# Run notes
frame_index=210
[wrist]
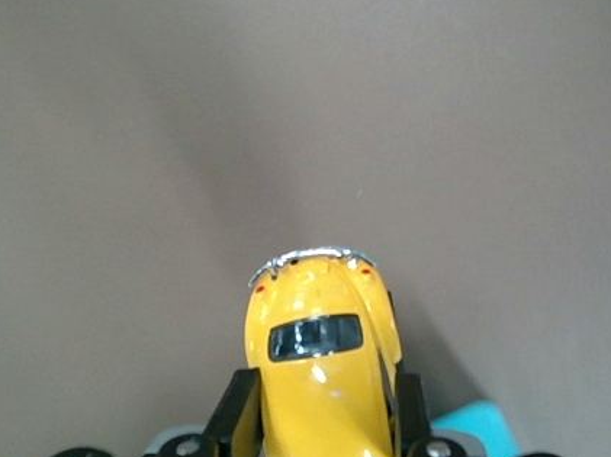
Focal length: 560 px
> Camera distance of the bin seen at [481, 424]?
It's roughly 13.0 in from the lens.
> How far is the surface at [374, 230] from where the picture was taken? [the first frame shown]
12.9 in.
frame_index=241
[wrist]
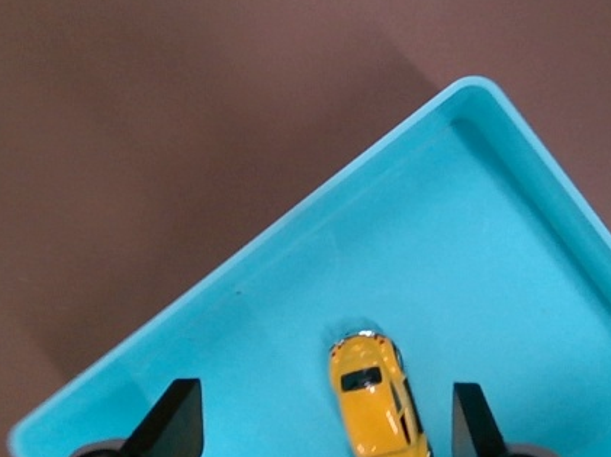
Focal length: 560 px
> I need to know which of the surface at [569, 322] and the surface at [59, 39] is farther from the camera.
The surface at [59, 39], by depth.
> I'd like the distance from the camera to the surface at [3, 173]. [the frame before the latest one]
Roughly 14.2 in from the viewpoint.
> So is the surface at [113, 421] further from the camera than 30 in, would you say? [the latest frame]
No.
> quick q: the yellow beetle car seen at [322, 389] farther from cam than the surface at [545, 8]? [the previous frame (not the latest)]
No.
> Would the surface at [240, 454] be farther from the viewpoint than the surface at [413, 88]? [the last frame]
Yes.
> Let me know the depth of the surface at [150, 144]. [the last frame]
Approximately 15.3 in.
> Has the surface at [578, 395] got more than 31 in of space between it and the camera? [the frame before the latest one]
No.
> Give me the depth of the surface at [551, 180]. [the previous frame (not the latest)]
It's roughly 12.1 in from the lens.
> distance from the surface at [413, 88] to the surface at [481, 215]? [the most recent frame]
The distance is about 3.5 in.
